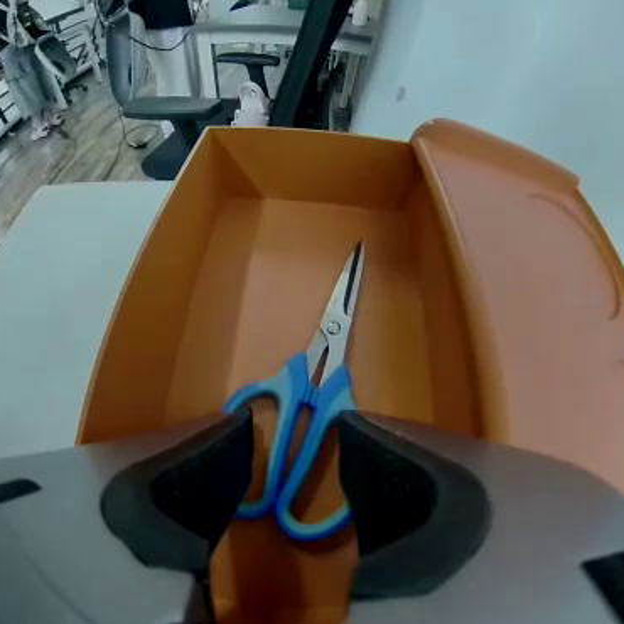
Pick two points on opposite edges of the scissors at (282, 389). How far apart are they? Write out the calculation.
Real span ≈ 5.0 cm
Edges: (243, 387), (349, 393)
Span in pixels = √((349 - 243)² + (393 - 387)²) = 106 px
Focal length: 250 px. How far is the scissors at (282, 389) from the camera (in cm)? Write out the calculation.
Depth = focal length × real span / span in pixels = 250 × 5.0 / 106 = 11.8 cm
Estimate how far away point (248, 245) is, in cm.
16.1
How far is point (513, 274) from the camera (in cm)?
8.8
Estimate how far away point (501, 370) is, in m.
0.070
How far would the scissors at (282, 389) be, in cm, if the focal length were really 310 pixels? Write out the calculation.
Depth = focal length × real span / span in pixels = 310 × 5.0 / 106 = 14.6 cm
